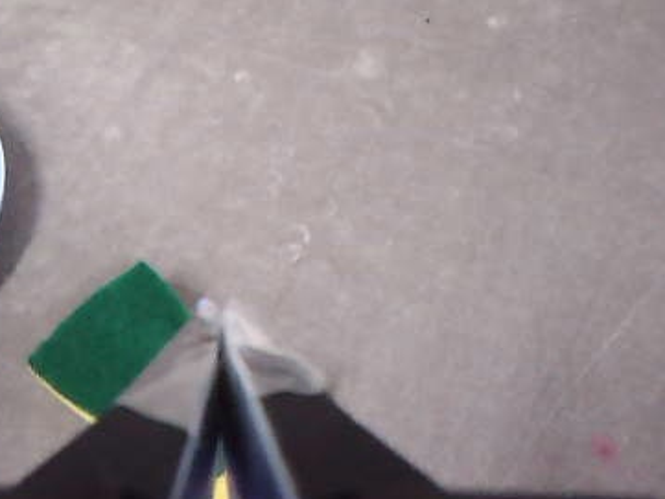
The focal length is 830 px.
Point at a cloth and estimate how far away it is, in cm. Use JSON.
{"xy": [105, 341], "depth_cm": 34.9}
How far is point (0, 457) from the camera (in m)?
0.359
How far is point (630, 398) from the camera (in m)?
0.356
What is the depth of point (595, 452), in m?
0.343
